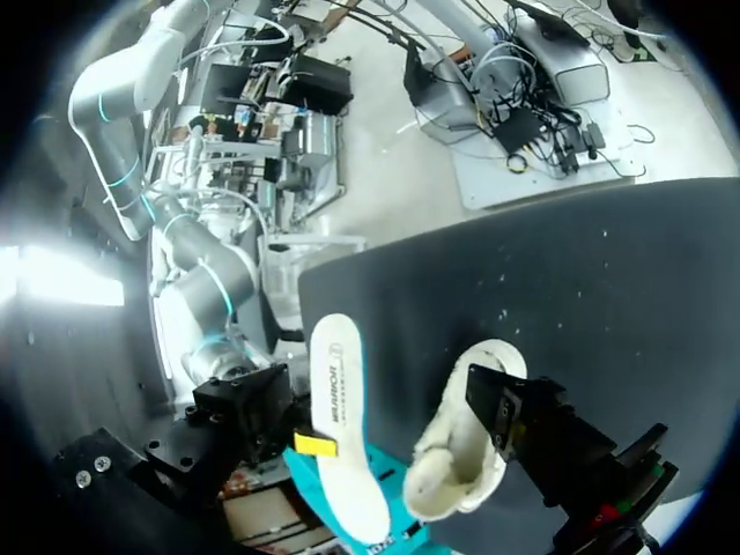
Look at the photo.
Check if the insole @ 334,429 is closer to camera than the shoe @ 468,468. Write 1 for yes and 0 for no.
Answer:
1
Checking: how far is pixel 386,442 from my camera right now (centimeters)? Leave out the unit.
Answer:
41.6
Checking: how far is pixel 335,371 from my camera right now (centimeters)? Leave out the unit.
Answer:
19.3
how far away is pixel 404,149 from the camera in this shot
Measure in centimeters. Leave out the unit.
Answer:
126.0
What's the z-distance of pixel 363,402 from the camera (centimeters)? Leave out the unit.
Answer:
16.8
